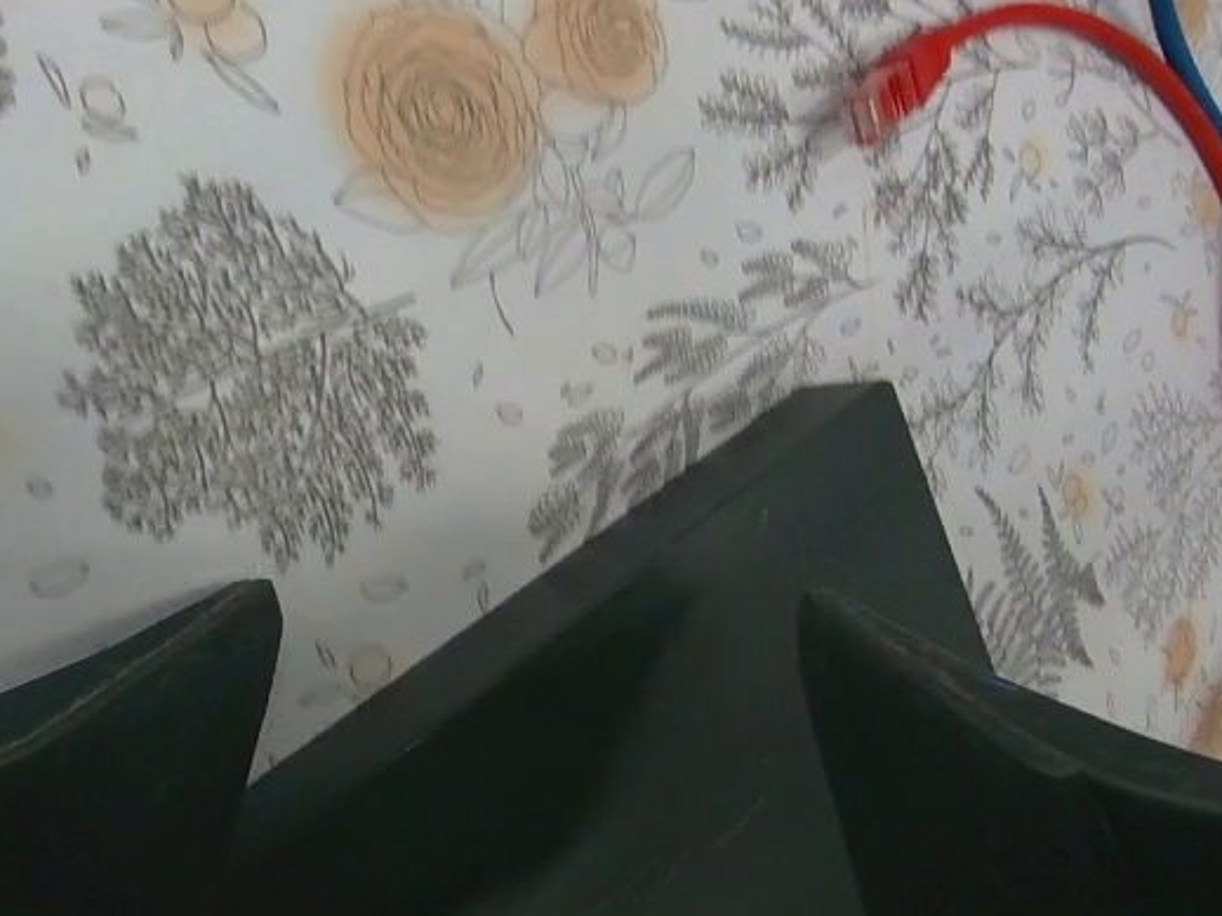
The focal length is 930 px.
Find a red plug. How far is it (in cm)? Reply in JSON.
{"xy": [902, 81], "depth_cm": 20.4}
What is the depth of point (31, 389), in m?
0.136
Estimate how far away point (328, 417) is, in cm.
15.8
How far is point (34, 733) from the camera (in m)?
0.086
